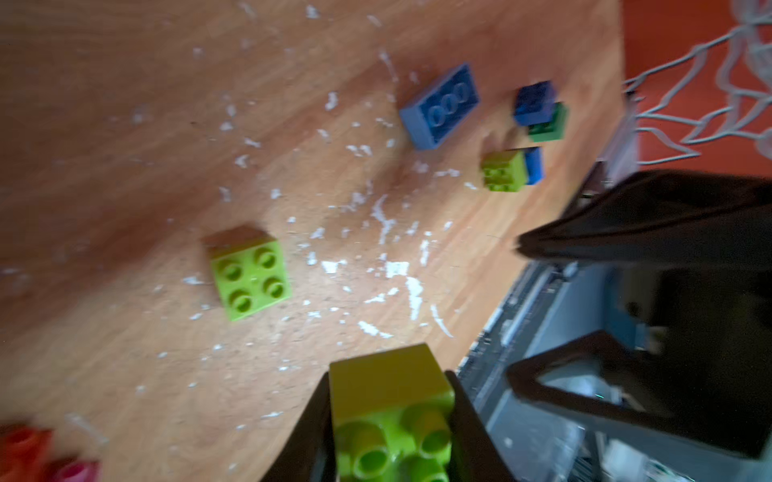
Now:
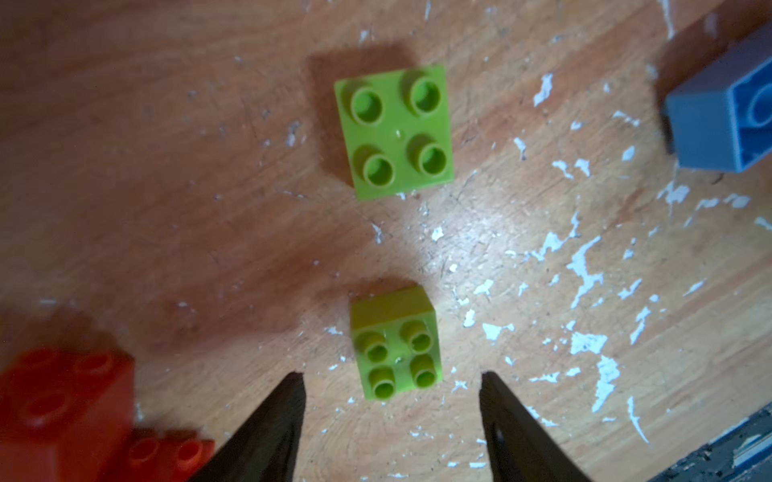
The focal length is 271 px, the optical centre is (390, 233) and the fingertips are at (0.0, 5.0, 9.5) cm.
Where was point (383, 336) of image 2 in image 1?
[238, 261]
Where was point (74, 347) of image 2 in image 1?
out of view
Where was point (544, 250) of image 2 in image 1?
[354, 204]
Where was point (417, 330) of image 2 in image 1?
[265, 252]
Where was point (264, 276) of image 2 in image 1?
[113, 236]
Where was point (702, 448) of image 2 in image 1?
[484, 336]
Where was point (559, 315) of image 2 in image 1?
[374, 250]
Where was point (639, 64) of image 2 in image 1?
[383, 93]
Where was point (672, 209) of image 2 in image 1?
[422, 177]
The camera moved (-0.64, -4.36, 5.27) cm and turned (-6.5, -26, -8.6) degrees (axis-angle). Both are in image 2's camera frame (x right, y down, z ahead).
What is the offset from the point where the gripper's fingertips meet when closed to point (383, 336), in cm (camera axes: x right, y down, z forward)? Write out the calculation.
Same point in image 1: (238, 261)
Lens distortion: small
With the camera's turn undone = (238, 261) rotated by (6.5, 26, 8.6) degrees = (374, 217)
Parallax in y = 217 - 336 = -119 px
Pixels from centre = 217 - 233 = -16 px
Depth = (focal length * move down - pixels from centre * move ahead) / parallax = (271 * (-4.36) - (-16) * 5.27) / (-119) = (-1181.56 - (-84.32)) / (-119) = -1097.24 / (-119) = 9.2 cm
Right of the camera: about -0.2 cm
Down from the camera: about 3.3 cm
From the fingertips = (right, down, depth) - fingertips = (-0.2, 3.3, 9.2) - (0.0, 5.0, 9.5) = (-0.2, -1.7, -0.3) cm
Would the fingertips close on that exact spot? maybe
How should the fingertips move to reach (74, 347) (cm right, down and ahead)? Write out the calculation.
Same point in image 1: out of view, so can't triangulate
Depth: about 9.9 cm
Right of the camera: about -11.6 cm
Down from the camera: about 3.9 cm
From the fingertips = (right, down, depth) - fingertips = (-11.6, 3.9, 9.9) - (0.0, 5.0, 9.5) = (-11.6, -1.1, 0.4) cm
Would the fingertips close on that exact spot? no
